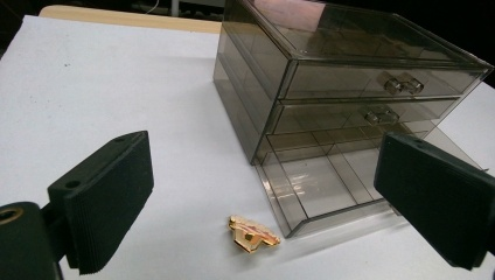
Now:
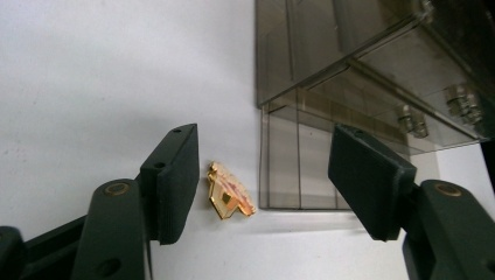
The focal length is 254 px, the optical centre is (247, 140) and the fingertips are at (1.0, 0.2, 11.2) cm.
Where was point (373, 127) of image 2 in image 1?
[366, 135]
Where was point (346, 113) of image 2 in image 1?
[330, 135]
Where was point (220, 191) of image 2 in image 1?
[241, 234]
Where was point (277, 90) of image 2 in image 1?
[255, 146]
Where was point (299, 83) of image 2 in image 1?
[264, 133]
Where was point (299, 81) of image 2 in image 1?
[263, 132]
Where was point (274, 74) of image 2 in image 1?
[250, 136]
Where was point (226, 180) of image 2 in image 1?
[245, 225]
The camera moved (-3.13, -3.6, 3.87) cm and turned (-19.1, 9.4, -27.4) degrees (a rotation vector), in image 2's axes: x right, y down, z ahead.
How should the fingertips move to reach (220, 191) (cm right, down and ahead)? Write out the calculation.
In image 1: (241, 234)
Lens distortion: small
Without the rotation = (241, 234) rotated by (19.1, -9.4, 27.4) degrees = (179, 127)
Shift in y = 127 - 191 = -64 px
Pixels from centre = 127 - 140 = -13 px
Depth = (focal length · move down - pixels from centre · move ahead) / shift = (254 · (-3.6) - (-13) · 3.87) / (-64) = (-914.4 - (-50.31)) / (-64) = -864.09 / (-64) = 13.5 cm
Right of the camera = (x - centre x) · depth / focal length = (220 - 247) · 13.5 / 254 = -1.4 cm
Down from the camera = (y - centre y) · depth / focal length = (191 - 140) · 13.5 / 254 = 2.7 cm
From the fingertips = (right, down, depth) - fingertips = (-1.4, 2.7, 13.5) - (1.0, 0.2, 11.2) = (-2.4, 2.5, 2.3) cm
Is that point where the fingertips would close? no
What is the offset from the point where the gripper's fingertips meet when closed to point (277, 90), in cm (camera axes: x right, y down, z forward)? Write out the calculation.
In image 1: (255, 146)
Lens distortion: small
Without the rotation = (255, 146) rotated by (19.1, -9.4, 27.4) degrees = (231, 55)
Shift in x = 231 - 277 = -46 px
Pixels from centre = 231 - 247 = -16 px
Depth = (focal length · move right - pixels from centre · move ahead) / shift = (254 · (-3.13) - (-16) · 3.87) / (-46) = (-795.02 - (-61.92)) / (-46) = -733.1 / (-46) = 15.9 cm
Right of the camera = (x - centre x) · depth / focal length = (277 - 247) · 15.9 / 254 = 1.9 cm
Down from the camera = (y - centre y) · depth / focal length = (90 - 140) · 15.9 / 254 = -3.1 cm
From the fingertips = (right, down, depth) - fingertips = (1.9, -3.1, 15.9) - (1.0, 0.2, 11.2) = (0.9, -3.3, 4.7) cm
Is that point where the fingertips would close? no
